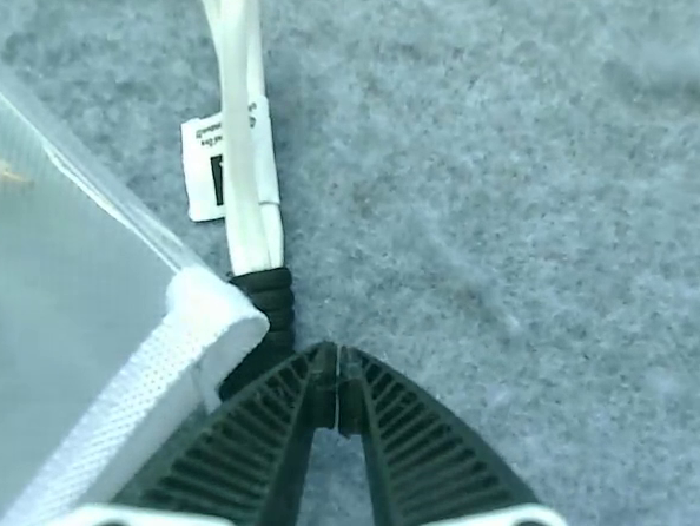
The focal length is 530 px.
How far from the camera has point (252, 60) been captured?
142 mm

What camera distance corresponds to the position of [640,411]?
129mm

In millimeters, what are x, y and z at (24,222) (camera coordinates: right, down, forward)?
(-81, -10, 136)

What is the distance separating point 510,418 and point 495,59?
96mm

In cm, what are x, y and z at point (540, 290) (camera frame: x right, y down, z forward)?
(4.9, 0.7, 13.5)

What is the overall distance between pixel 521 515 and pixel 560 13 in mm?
132

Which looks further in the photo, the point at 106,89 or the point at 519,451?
the point at 106,89

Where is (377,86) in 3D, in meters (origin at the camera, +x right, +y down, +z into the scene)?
(0.008, -0.049, 0.146)

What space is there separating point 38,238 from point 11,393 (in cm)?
4.0

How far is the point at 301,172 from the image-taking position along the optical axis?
144 millimetres

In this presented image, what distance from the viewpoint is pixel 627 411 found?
12.9cm

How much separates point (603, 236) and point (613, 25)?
2.37 inches

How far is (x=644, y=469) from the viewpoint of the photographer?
12.7 cm

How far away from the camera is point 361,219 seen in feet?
0.461

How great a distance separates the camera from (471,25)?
5.79 inches

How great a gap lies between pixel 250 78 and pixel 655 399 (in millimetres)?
131

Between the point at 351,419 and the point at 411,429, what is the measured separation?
0.018 m

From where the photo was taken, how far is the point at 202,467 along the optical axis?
0.086 meters

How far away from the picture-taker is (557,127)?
5.55 inches
